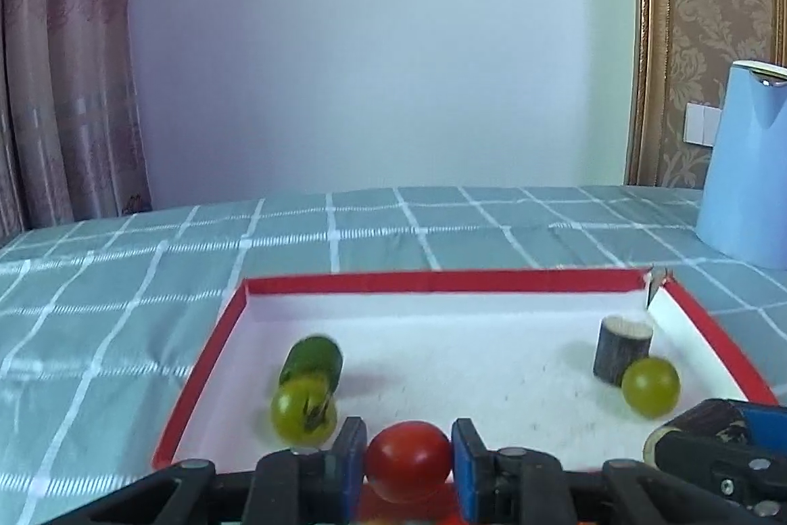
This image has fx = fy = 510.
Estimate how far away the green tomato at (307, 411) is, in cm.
25.1
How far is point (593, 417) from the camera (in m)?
0.272
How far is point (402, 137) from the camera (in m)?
1.128
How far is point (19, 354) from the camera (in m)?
0.309
